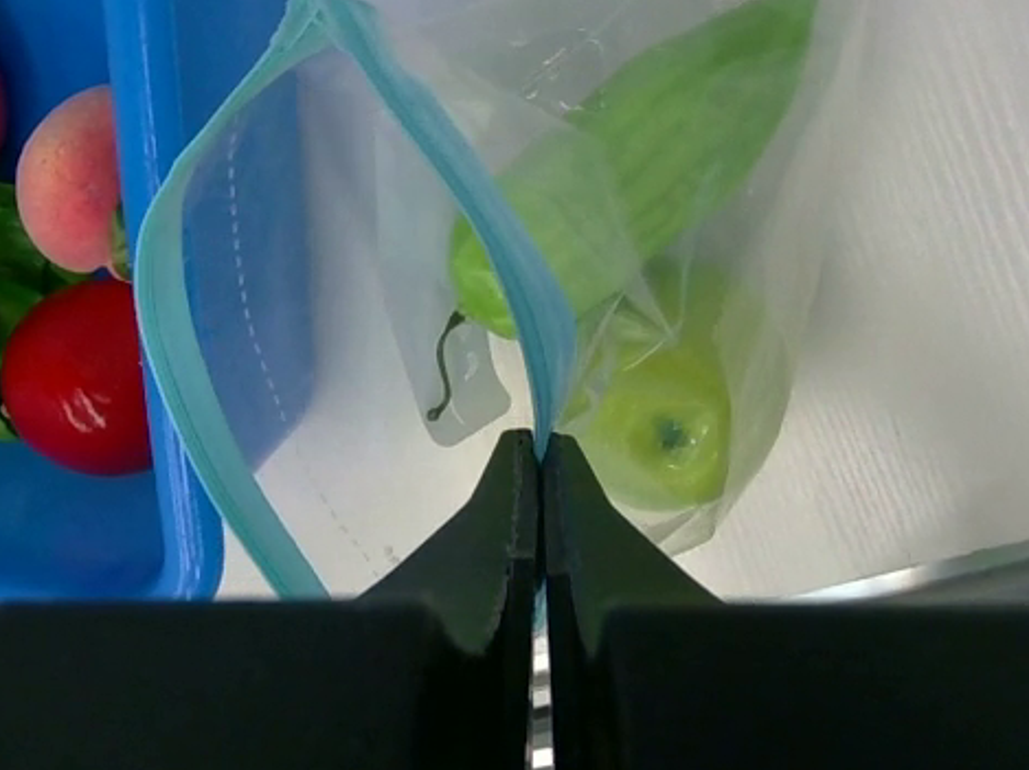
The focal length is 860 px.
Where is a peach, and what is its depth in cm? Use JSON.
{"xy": [66, 174], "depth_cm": 28.2}
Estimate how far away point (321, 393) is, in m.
0.368
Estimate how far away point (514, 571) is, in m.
0.087
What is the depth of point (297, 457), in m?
0.379
